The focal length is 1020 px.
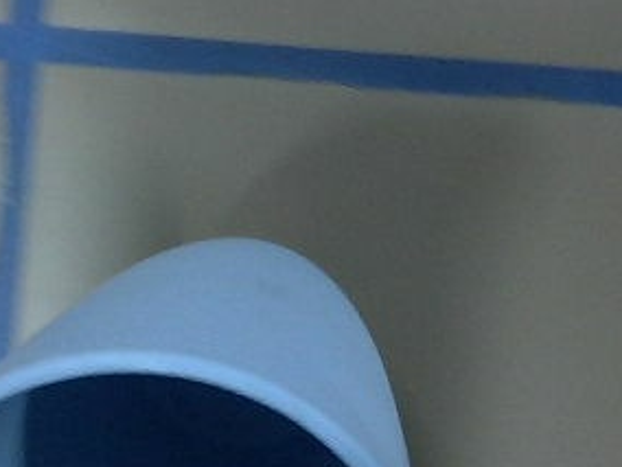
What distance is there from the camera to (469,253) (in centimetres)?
27.1

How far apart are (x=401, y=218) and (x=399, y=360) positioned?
39 millimetres

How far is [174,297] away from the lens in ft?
0.53

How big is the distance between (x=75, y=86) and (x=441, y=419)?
0.13m

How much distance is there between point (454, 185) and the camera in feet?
0.88

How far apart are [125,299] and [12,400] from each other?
0.04 m

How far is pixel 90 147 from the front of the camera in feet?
0.87

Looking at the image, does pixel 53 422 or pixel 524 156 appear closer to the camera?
pixel 53 422

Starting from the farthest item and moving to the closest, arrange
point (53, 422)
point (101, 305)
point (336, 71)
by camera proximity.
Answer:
point (336, 71) > point (53, 422) > point (101, 305)

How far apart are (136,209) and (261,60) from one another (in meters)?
0.05

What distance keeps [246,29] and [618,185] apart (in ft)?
0.35

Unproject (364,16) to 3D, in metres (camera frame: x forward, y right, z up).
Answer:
(0.261, 0.014, 0.056)

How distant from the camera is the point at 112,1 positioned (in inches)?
10.22

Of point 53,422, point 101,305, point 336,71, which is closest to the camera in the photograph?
point 101,305

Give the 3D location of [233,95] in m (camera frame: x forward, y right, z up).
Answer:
(0.263, -0.020, 0.036)

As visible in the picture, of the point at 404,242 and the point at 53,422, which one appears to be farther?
the point at 404,242

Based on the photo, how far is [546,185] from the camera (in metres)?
0.27

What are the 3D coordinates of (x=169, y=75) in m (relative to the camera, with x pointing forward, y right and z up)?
(0.262, -0.037, 0.041)

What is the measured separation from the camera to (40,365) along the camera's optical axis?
0.14 m

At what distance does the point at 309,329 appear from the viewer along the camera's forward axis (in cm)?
17.2

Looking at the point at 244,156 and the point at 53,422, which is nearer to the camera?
the point at 53,422

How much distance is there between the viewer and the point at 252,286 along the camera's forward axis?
0.601 ft

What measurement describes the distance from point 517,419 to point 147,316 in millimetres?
156
